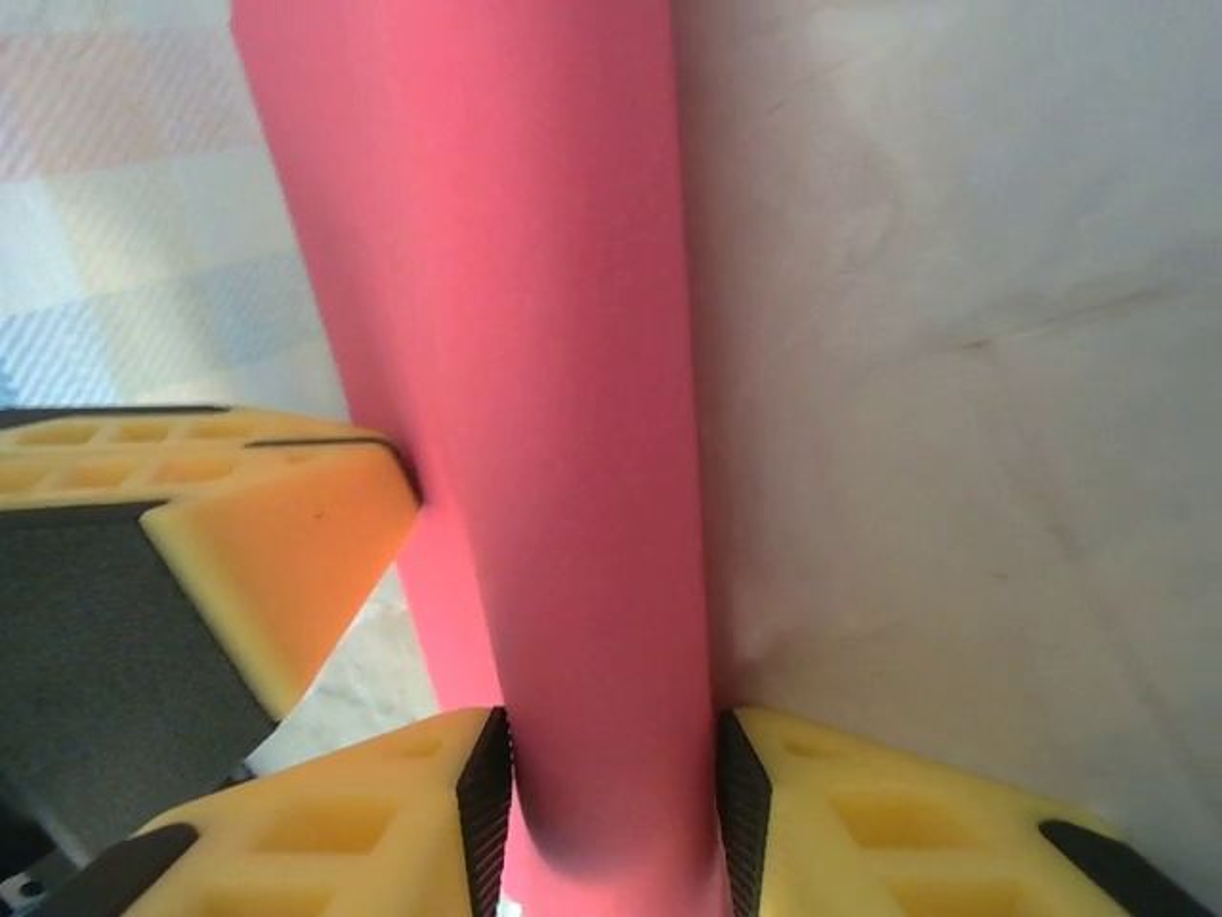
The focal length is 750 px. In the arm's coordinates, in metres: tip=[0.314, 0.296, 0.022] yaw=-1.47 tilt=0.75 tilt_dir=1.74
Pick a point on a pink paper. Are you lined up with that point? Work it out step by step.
Pink paper: at (478, 153)
Spot straight below the gripper: (613, 744)
Offset right in the picture ≈ -0.007 m
Offset up in the picture ≈ 0.068 m
Picture right, in the arm's axes = (cos(yaw), sin(yaw)) = (cos(-1.47), sin(-1.47)) = (0.101, -0.995)
Picture up, in the arm's axes = (-sin(yaw), cos(yaw)) = (0.995, 0.101)
Move = offset right * picture right + offset up * picture up = -0.007 * (0.101, -0.995) + 0.068 * (0.995, 0.101) = (0.067, 0.014) m
Target = tip + move = (0.314, 0.296) + (0.067, 0.014) = (0.381, 0.310) m
Length of the move = sqrt(0.067^2 + 0.014^2) = 0.068 m
Lined up (within 0.02 m)? 0.068 >= 0.02, so no
